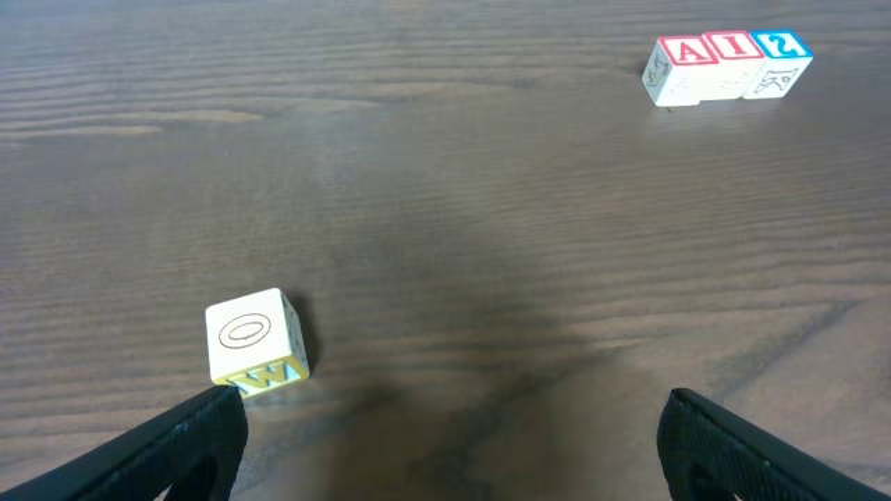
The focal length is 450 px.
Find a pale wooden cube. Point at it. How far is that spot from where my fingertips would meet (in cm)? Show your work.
Where the fingertips would meet: pixel (444, 411), depth ≈ 9.5 cm
Pale wooden cube: pixel (682, 67), depth ≈ 26.6 cm
Forward = object depth - fingertip depth = 26.6 - 9.5 = 17.1 cm
Right of the fingertips ≈ 14.0 cm
Down from the fingertips ≈ -14.3 cm
Straight-line distance = √(forward² + right² + down²) = √(17.1² + 14.0² + (-14.3)²) = 26.3 cm
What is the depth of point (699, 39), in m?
0.28
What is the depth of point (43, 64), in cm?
30.3
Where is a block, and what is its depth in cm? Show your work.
Location: (255, 336)
Edges: (241, 298), (267, 391)
Size in the image = √((267 - 241)² + (391 - 298)²) = 97 px
Physical size ≈ 3.9 cm
Depth = focal length · physical size / size in the image = 450 · 3.9 / 97 = 18.1 cm
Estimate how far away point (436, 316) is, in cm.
20.8
